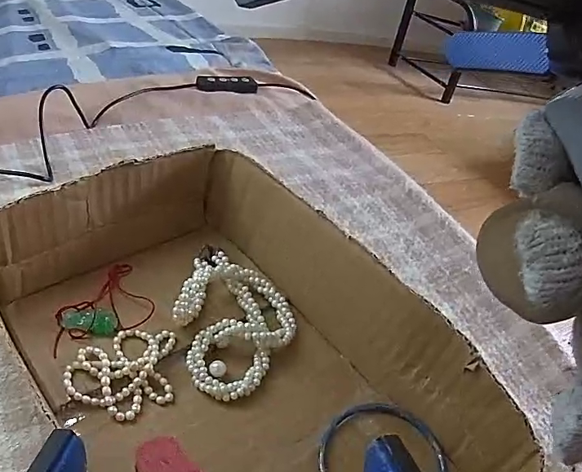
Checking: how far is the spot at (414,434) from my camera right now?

Maybe 0.249 meters.

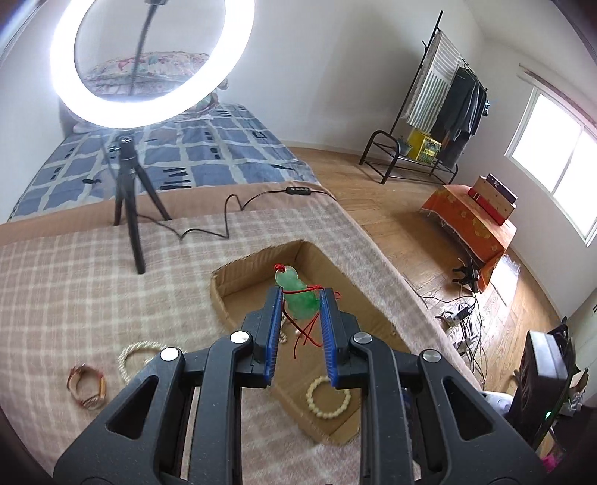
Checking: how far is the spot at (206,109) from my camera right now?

Maybe 0.878 meters.

